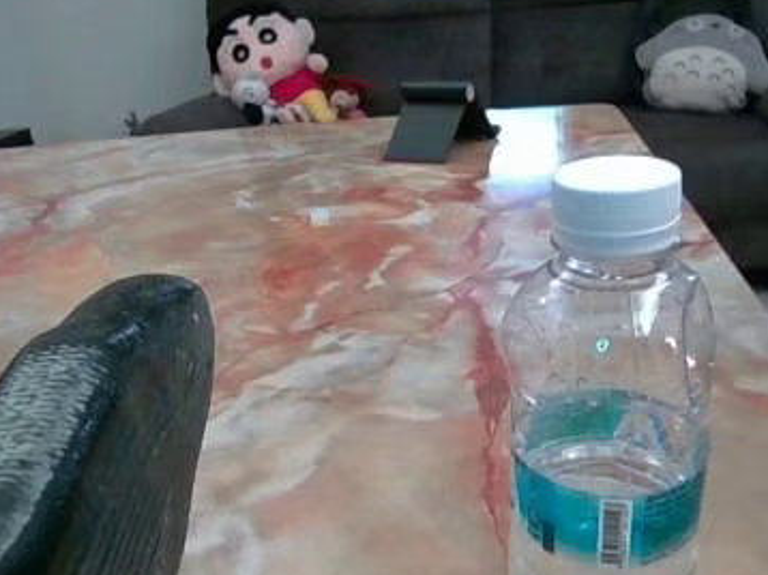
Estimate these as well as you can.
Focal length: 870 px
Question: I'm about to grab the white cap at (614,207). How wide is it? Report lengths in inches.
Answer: 1.1 inches

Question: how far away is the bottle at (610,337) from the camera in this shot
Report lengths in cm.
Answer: 20.4 centimeters

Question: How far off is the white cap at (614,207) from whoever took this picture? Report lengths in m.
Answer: 0.190 meters

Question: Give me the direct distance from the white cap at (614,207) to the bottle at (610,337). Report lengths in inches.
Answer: 1.2 inches

